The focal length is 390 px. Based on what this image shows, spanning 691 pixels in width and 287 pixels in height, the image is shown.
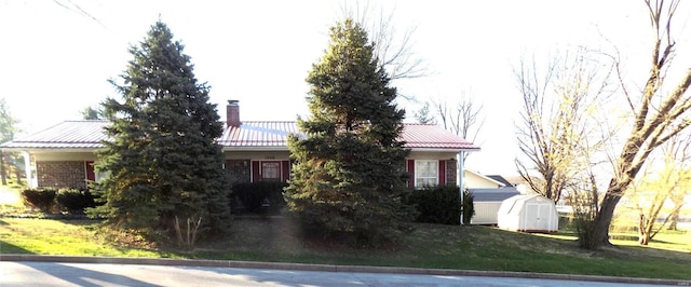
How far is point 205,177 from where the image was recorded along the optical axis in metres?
10.4

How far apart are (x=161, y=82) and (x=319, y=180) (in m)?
4.92

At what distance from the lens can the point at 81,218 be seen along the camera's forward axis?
1305cm

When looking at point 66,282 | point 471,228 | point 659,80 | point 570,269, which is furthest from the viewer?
point 471,228

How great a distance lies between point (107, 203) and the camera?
966 centimetres

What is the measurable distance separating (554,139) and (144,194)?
13568mm

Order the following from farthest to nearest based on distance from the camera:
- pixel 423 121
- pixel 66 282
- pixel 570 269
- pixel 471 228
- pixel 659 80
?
1. pixel 423 121
2. pixel 471 228
3. pixel 659 80
4. pixel 570 269
5. pixel 66 282

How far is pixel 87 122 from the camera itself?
1830 cm

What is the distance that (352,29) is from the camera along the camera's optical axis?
1092 centimetres

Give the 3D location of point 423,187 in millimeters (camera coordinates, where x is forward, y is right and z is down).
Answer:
(15273, 3105, 1735)

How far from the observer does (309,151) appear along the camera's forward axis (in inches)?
418

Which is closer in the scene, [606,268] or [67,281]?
[67,281]

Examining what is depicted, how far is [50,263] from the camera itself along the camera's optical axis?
7.33m

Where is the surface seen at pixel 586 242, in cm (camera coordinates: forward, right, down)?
(1281, 803, 329)

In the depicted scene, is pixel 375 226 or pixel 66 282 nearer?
pixel 66 282

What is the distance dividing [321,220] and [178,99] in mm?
4989

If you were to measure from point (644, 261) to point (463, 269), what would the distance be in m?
6.49

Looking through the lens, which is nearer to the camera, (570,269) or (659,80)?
(570,269)

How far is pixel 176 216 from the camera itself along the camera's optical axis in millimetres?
9680

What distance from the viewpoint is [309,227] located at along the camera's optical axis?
35.0 ft

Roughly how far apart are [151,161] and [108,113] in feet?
6.06

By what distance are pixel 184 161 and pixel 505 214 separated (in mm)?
16726

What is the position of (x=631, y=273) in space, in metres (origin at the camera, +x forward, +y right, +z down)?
(9.69, 7.19, 3.27)
